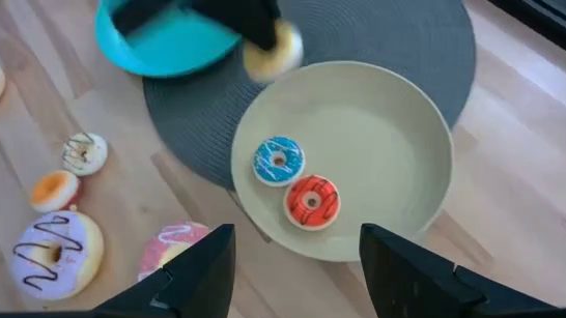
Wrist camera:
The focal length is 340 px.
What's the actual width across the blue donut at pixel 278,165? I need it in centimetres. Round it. It's about 5 centimetres across.
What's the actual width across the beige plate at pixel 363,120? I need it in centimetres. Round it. It's about 20 centimetres across.
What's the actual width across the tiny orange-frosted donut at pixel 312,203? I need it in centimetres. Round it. It's about 5 centimetres across.
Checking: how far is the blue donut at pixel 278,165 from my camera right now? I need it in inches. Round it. I'd estimate 12 inches.
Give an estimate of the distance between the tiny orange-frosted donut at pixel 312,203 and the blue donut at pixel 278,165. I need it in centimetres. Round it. roughly 5 centimetres
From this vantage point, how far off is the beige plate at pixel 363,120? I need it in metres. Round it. 0.33 metres.
